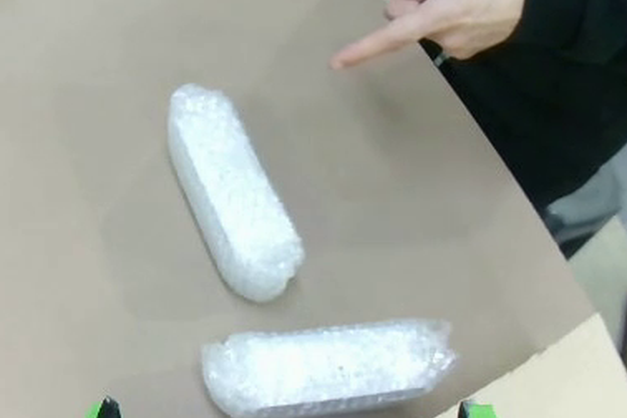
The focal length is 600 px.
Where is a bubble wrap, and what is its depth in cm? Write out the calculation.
Position in the image: (244, 221)
Edge pixels: (178, 92), (279, 294)
Size in the image = √((279 - 178)² + (294 - 92)²) = 226 px
Actual size ≈ 17.8 cm
Depth = focal length × actual size / size in the image = 600 × 17.8 / 226 = 47.3 cm
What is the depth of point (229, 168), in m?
0.45
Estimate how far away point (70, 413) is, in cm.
43.6
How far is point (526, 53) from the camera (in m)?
0.56
